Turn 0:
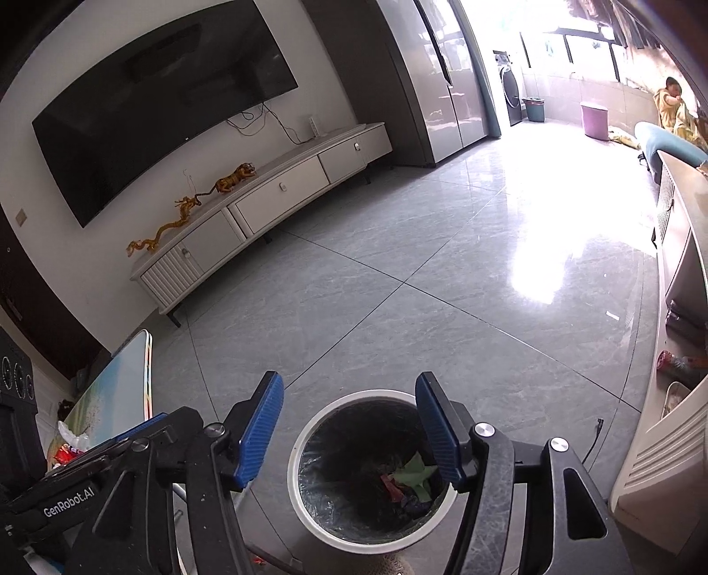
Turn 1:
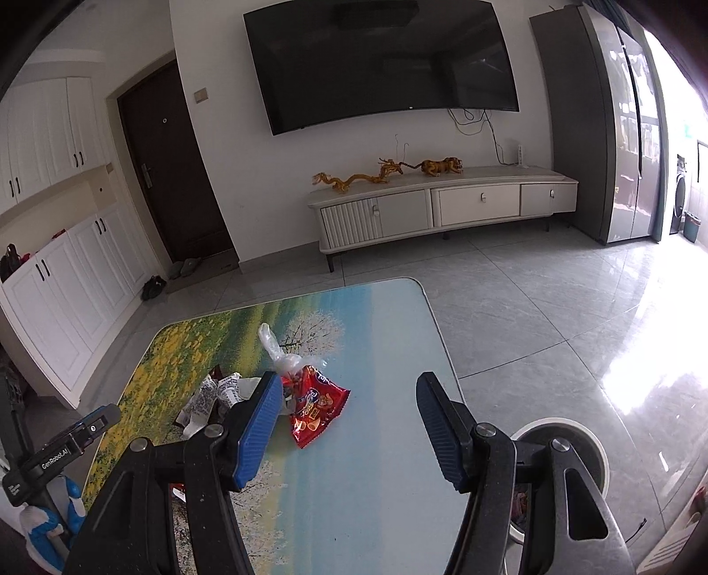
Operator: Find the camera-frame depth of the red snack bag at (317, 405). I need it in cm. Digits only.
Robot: 27.6
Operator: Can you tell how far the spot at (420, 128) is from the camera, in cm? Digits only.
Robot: 132.1
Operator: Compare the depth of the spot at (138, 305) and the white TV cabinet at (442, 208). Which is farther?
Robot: spot at (138, 305)
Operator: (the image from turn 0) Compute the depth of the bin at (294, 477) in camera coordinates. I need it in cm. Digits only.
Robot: 34.4
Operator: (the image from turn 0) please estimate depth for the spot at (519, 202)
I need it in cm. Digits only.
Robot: 106.1
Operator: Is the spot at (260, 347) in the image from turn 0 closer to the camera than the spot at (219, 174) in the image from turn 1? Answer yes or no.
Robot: yes
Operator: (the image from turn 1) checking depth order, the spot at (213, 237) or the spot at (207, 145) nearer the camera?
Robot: spot at (207, 145)
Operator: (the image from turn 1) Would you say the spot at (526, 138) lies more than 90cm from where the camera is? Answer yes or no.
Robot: yes
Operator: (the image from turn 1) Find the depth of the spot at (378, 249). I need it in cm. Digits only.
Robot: 162.6
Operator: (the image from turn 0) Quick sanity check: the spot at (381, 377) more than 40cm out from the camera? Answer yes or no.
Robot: yes
